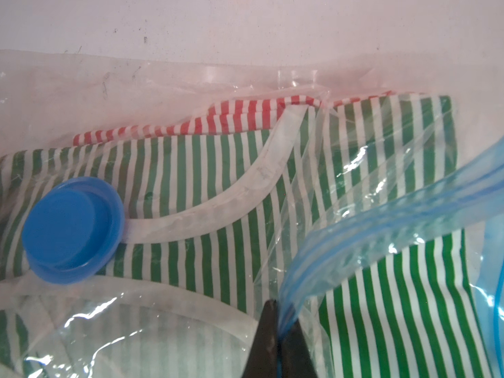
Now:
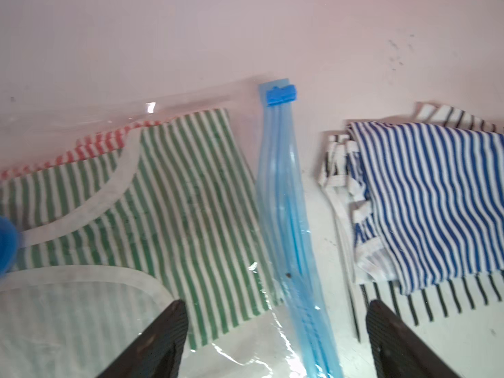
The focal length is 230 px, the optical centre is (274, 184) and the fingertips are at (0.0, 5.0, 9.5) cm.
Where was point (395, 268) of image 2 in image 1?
out of view
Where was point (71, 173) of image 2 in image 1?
[196, 150]
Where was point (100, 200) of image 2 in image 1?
[229, 203]
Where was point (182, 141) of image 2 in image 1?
[364, 140]
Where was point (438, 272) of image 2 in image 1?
out of view
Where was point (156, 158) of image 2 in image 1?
[315, 158]
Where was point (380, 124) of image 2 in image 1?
out of view
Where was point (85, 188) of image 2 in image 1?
[210, 177]
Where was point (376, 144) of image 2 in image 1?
out of view
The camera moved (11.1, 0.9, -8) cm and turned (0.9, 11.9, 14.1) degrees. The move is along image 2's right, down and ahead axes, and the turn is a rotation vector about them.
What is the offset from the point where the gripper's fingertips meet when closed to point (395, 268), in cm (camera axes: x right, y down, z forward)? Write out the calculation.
In image 1: out of view, so can't triangulate
Depth ≈ 25.1 cm
Right of the camera ≈ 13.2 cm
Down from the camera ≈ 8.5 cm
From the fingertips = (right, down, depth) - fingertips = (13.2, 8.5, 25.1) - (0.0, 5.0, 9.5) = (13.2, 3.5, 15.6) cm
Is that point where the fingertips would close? no
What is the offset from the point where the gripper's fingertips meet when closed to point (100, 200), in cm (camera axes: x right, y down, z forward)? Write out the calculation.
In image 1: (229, 203)
Lens distortion: small
Without the rotation = (229, 203) rotated by (-0.9, -11.9, -14.1) degrees = (184, 225)
Disparity in x = 184 - 100 = 84 px
Pixels from centre = 184 - 274 = -90 px
Depth = (focal length * move right - pixels from centre * move ahead) / disparity = (230 * 11.1 - (-90) * (-8)) / 84 = (2553 - 720) / 84 = 1833 / 84 = 21.8 cm
Right of the camera = (x - centre x) * depth / focal length = (100 - 274) * 21.8 / 230 = -16.5 cm
Down from the camera = (y - centre y) * depth / focal length = (200 - 184) * 21.8 / 230 = 1.5 cm
From the fingertips = (right, down, depth) - fingertips = (-16.5, 1.5, 21.8) - (0.0, 5.0, 9.5) = (-16.5, -3.5, 12.3) cm
Is that point where the fingertips would close? no
